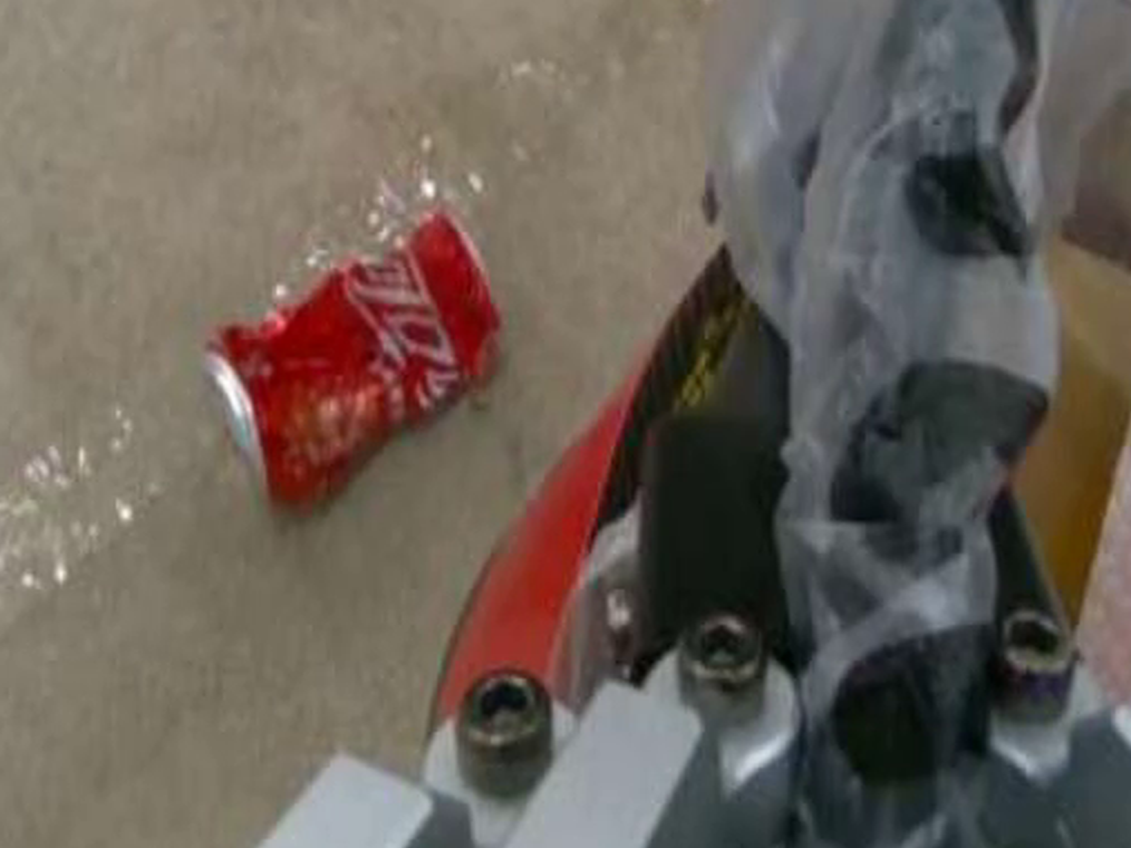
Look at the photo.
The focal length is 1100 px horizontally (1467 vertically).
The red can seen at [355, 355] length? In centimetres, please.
11.9cm
